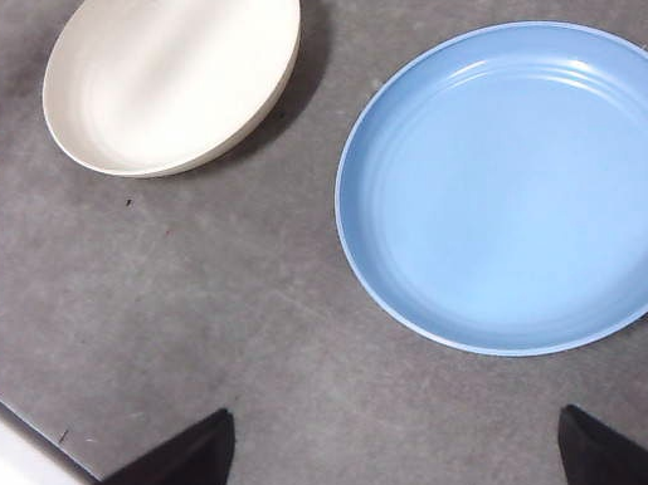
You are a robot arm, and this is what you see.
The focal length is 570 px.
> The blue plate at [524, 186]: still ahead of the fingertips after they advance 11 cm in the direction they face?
Yes
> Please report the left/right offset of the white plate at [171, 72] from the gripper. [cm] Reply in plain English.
Maybe 16.4 cm left.
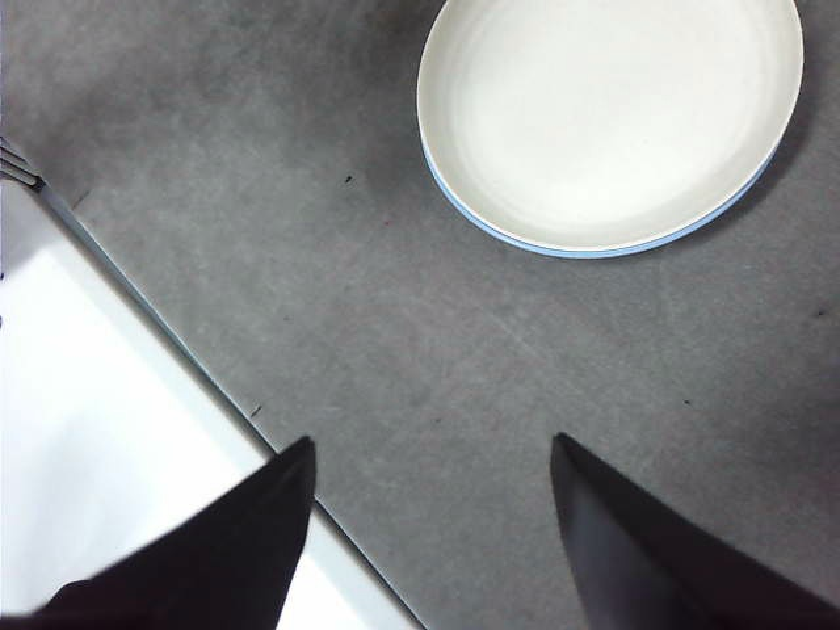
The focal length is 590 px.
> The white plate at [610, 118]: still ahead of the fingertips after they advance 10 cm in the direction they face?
Yes
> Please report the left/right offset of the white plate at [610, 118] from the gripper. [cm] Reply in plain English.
Maybe 10.3 cm right.
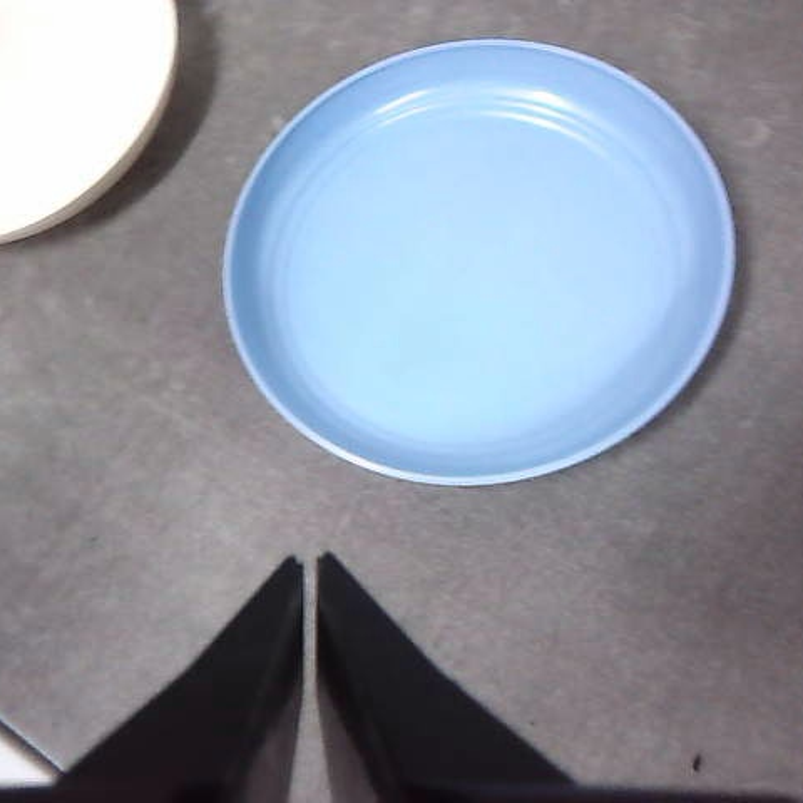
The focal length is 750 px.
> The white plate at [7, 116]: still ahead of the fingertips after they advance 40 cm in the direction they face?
No
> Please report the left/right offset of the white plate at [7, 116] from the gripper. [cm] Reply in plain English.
Maybe 16.3 cm left.
